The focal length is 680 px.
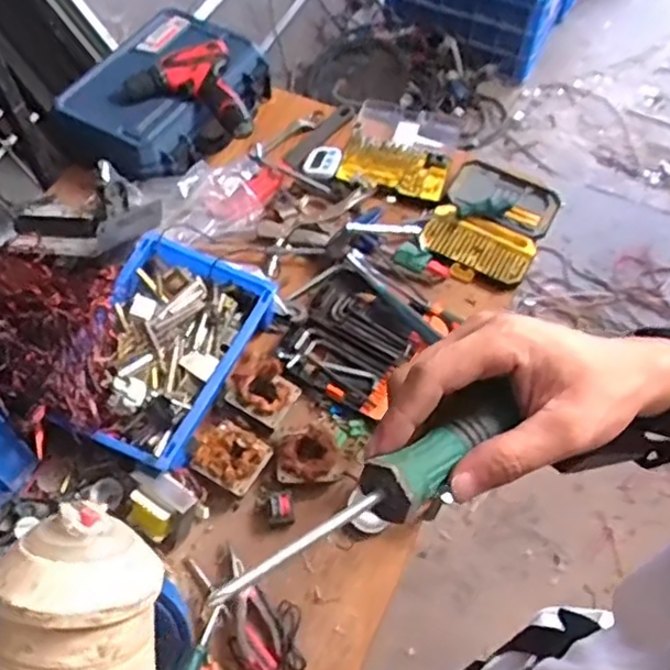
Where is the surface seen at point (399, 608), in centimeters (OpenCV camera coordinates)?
(14.9, 62.6, 153.9)

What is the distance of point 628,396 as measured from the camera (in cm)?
31.2

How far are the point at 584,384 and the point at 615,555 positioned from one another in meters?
1.555

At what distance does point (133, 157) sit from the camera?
3.828ft

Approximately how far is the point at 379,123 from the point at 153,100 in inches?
17.06

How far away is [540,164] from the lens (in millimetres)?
2778

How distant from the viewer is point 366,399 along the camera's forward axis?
999 millimetres

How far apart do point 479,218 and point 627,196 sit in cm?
166.4

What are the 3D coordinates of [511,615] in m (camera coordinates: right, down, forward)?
(0.403, 0.642, 1.535)

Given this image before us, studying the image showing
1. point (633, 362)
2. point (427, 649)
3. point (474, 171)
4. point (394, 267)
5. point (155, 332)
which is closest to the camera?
point (633, 362)

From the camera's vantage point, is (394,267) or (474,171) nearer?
(394,267)

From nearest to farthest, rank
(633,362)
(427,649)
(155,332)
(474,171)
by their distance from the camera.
(633,362), (155,332), (474,171), (427,649)

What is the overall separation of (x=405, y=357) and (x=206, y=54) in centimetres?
66.0

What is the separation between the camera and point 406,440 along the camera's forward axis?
290 mm

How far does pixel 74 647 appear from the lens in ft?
0.599

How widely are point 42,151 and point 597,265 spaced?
1.758 metres

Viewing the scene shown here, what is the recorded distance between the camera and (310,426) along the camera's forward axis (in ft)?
3.088

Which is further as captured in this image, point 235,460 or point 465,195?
point 465,195

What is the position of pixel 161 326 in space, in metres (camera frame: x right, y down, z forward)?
(-0.243, -0.012, 0.965)

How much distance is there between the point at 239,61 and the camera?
1310mm

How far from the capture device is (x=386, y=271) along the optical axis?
1.142 meters

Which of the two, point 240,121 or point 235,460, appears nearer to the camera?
point 235,460

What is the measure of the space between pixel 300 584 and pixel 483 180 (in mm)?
792
